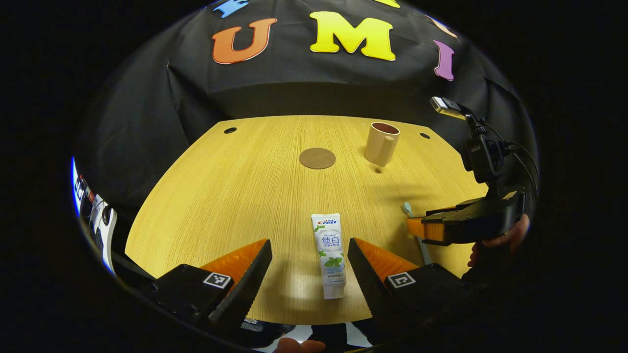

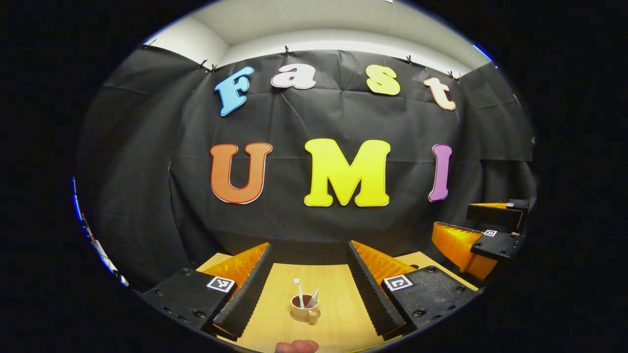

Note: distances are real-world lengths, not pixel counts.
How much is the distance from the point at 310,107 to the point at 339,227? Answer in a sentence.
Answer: The distance is about 21.7 in.
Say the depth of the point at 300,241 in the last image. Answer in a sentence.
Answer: The depth is 20.9 in.
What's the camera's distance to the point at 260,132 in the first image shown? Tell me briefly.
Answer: Roughly 17.6 in from the viewpoint.
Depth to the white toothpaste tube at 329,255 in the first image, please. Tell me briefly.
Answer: Estimated at 6.7 in.
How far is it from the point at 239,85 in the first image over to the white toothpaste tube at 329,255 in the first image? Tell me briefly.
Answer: roughly 25.6 in
